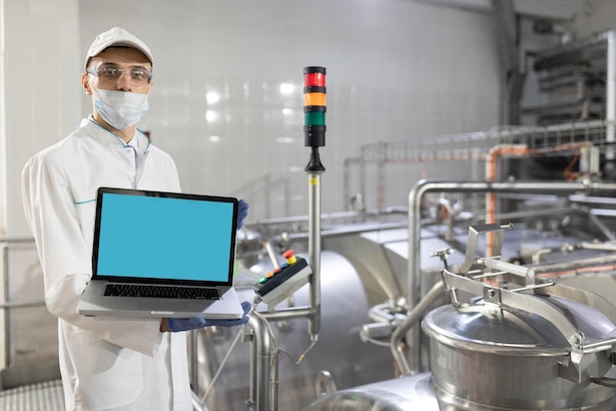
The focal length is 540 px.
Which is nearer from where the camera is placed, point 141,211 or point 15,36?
point 141,211

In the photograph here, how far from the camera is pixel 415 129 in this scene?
4.03 meters

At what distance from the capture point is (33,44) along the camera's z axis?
258 cm

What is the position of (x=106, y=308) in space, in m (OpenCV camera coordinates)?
(-0.33, 0.17, 0.90)

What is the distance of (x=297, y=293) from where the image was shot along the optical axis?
2.17 metres

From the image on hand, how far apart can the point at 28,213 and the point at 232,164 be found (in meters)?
2.28

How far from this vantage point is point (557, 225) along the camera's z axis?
315cm

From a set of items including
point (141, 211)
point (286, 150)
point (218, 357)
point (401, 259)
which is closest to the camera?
point (141, 211)

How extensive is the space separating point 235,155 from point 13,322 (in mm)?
1504

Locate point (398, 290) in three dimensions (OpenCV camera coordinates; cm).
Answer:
(39, 36, 233)

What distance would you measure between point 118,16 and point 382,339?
7.28ft

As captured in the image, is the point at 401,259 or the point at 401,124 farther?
the point at 401,124

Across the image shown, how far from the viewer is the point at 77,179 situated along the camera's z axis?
1075 millimetres

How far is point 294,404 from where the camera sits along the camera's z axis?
2.02 metres

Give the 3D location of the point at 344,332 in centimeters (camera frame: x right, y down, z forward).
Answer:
(15, 52, 221)

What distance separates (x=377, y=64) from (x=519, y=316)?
3000 mm

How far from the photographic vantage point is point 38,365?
8.64 ft

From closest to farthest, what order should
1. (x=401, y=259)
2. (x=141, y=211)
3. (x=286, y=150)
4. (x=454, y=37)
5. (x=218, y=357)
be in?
(x=141, y=211) < (x=218, y=357) < (x=401, y=259) < (x=286, y=150) < (x=454, y=37)

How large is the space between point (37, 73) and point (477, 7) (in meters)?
3.10

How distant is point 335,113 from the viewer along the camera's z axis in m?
3.72

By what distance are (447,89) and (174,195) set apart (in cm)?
350

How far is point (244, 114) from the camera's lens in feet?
11.1

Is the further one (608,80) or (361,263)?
(608,80)
